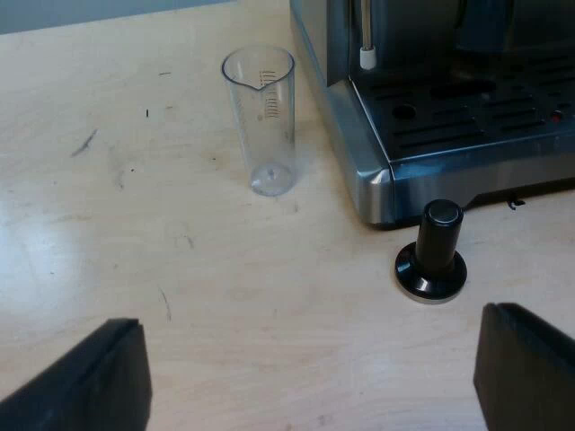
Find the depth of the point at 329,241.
42.2cm

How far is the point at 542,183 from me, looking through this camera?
45.0cm

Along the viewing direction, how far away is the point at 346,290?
39.1cm

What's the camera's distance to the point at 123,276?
41.0cm

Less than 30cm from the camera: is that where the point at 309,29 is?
nope

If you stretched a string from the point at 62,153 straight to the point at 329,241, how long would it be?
26.9cm

